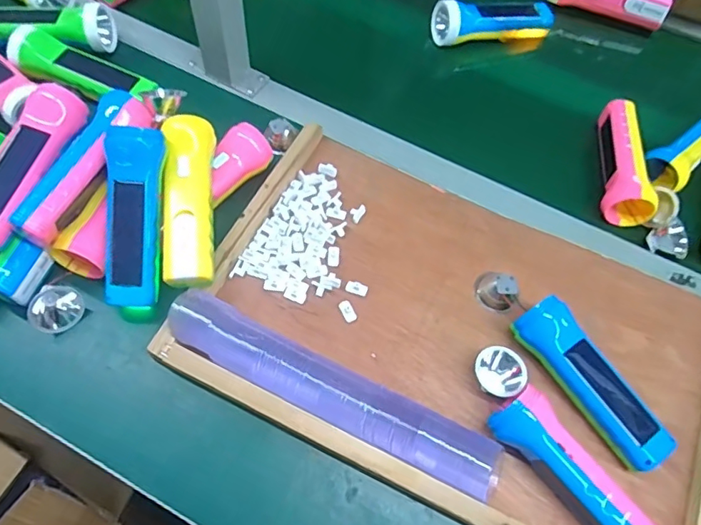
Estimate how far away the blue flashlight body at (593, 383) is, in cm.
45.1
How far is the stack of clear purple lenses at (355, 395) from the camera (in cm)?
43.5
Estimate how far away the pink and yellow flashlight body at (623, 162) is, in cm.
58.3
